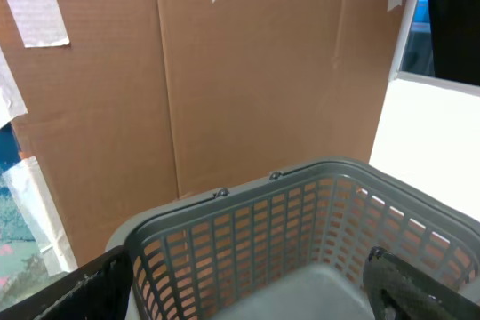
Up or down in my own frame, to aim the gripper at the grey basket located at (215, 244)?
down
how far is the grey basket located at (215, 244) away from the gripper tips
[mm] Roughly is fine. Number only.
350
